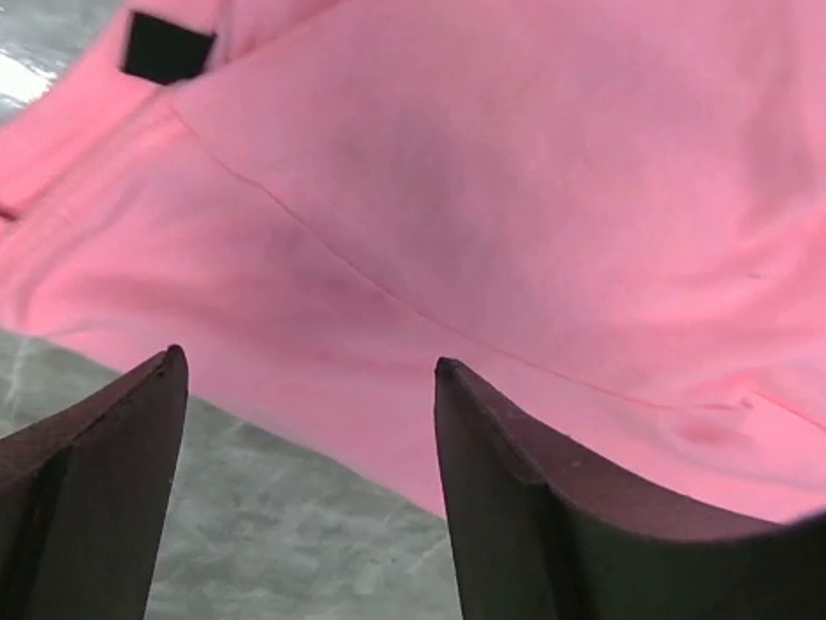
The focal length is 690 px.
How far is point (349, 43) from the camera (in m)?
0.183
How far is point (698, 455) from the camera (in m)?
0.264
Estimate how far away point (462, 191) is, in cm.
20.7
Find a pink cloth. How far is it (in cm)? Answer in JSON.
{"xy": [546, 124], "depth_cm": 20.0}
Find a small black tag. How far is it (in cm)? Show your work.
Position in the image: (168, 53)
Opposite edges: (127, 40), (204, 66)
Apparent size = √((204 − 127)² + (66 − 40)²) = 81 px
Real size ≈ 2.0 cm
Depth = focal length × real size / apparent size = 690 × 2.0 / 81 = 17.0 cm
